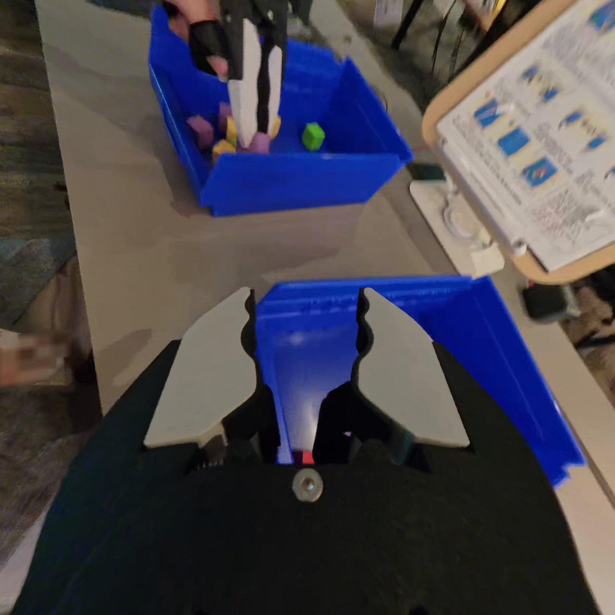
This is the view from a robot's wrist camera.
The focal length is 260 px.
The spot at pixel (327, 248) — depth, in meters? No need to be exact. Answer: about 0.38 m
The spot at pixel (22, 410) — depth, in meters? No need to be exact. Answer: about 0.28 m
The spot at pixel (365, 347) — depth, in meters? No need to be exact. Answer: about 0.10 m
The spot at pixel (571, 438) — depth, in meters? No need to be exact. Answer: about 0.26 m
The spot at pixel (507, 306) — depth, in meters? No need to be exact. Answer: about 0.49 m
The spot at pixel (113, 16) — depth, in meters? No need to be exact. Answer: about 0.39 m
